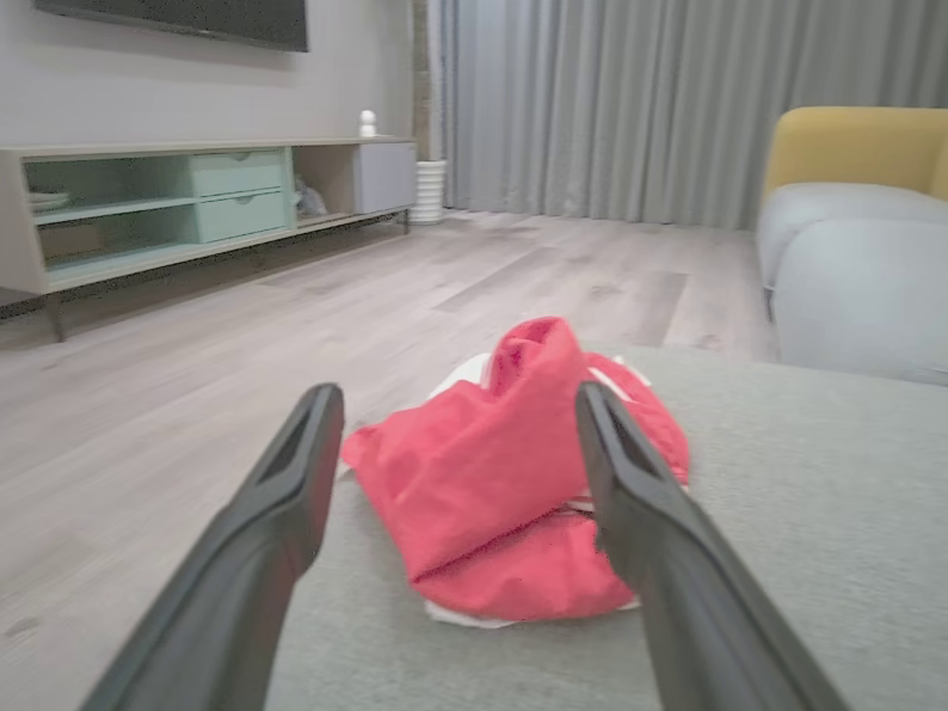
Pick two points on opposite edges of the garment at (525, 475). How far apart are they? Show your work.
Real span: about 12.9 cm
Endpoints: (463, 381), (613, 609)
Apparent span = sqrt((613 - 463)^2 + (609 - 381)^2) = 273 px
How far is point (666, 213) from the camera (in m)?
3.645
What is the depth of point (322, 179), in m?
2.731
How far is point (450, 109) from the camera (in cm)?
399.6
